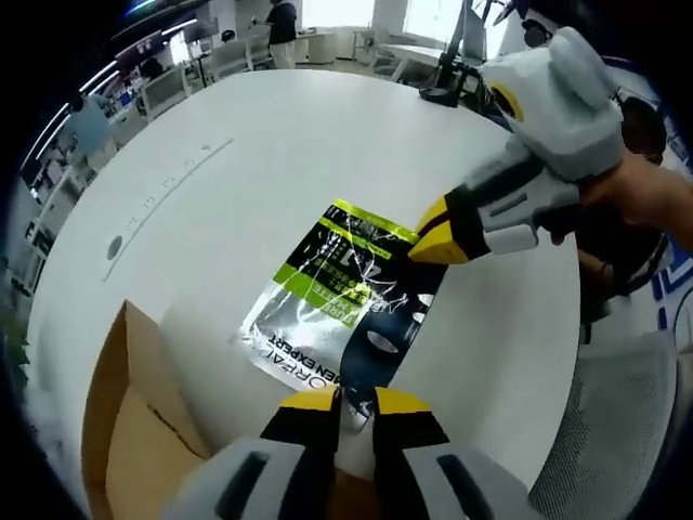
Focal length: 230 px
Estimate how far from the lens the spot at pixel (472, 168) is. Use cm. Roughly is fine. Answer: The spot at pixel (472, 168) is at a depth of 27 cm.
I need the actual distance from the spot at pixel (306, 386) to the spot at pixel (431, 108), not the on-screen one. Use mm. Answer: distance from the spot at pixel (306, 386) to the spot at pixel (431, 108) is roughly 523 mm
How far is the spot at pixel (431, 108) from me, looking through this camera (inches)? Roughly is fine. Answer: Along the camera's viewing axis, the spot at pixel (431, 108) is 14 in out.
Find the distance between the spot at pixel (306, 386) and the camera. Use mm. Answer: The z-distance from the camera to the spot at pixel (306, 386) is 147 mm.
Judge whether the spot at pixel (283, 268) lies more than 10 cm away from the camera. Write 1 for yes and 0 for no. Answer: 1
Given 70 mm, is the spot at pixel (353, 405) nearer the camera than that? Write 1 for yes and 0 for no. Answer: 0
